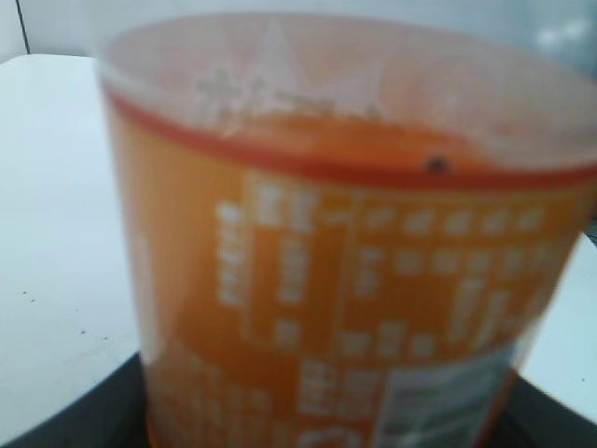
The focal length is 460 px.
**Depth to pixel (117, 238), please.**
27.9 cm

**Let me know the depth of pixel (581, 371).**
21.5 cm

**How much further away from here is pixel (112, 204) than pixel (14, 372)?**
11.1 cm

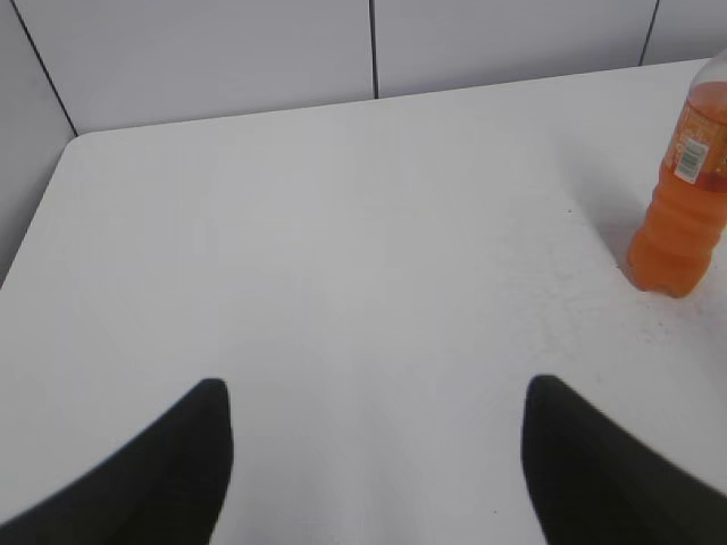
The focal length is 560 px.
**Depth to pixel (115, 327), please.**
42.3 cm

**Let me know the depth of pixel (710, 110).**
30.9 cm

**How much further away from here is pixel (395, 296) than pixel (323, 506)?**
10.9 cm

